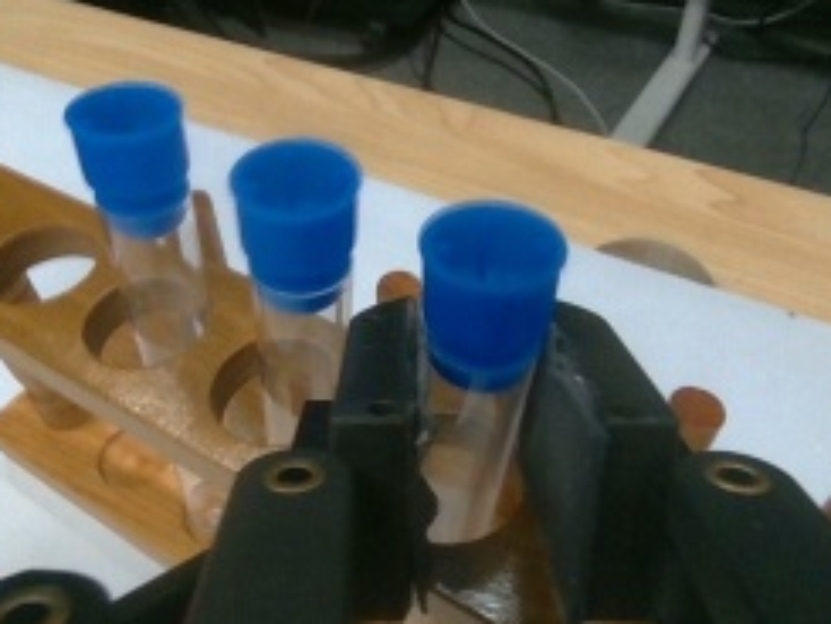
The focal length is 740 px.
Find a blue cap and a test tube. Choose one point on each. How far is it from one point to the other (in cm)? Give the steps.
Blue cap: pixel (493, 245), depth ≈ 7.1 cm
Test tube: pixel (296, 178), depth ≈ 9.2 cm
Difference in the image plane ≈ 2.4 cm
Depth difference = 9.2 - 7.1 = 2.1 cm
Total distance = sqrt(difference in the image plane^2 + depth difference^2) = sqrt(2.4^2 + 2.1^2) = 3.2 cm
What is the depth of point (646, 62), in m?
1.57
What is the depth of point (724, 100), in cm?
145.5
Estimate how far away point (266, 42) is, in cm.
152.3
